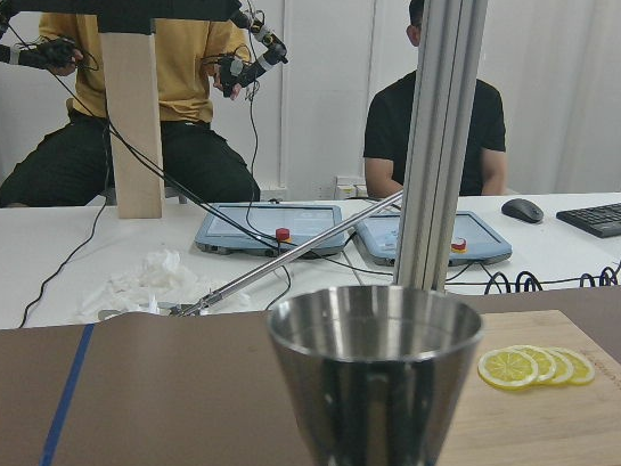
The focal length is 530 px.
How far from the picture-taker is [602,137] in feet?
7.602

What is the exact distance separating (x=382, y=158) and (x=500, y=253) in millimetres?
726

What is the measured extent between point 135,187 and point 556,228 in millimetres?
986

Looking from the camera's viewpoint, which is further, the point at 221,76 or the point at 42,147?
the point at 42,147

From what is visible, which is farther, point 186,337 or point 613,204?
point 613,204

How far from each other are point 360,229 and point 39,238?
2.140 feet

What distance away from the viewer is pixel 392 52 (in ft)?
8.177

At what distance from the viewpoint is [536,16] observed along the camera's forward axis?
8.427ft

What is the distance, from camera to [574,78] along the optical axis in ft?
7.944

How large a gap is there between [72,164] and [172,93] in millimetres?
361

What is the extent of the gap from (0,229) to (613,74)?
2352mm

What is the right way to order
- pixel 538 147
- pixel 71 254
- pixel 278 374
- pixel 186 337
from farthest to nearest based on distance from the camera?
pixel 538 147
pixel 71 254
pixel 186 337
pixel 278 374

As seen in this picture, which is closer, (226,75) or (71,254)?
(71,254)

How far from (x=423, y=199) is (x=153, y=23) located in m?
0.749

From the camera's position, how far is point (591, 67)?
233.4 centimetres

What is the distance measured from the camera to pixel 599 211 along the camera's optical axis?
133.0 cm

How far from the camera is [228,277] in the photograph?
3.163 feet

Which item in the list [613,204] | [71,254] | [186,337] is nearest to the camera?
[186,337]

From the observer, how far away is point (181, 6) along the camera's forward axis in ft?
3.456

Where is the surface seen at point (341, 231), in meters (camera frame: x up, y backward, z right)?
(0.002, -1.046, 0.061)

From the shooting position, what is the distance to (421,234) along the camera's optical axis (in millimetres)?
633

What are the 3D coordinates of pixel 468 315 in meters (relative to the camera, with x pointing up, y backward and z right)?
(-0.046, -0.293, 0.088)

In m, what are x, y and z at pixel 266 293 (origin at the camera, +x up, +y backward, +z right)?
(-0.104, -0.916, -0.076)
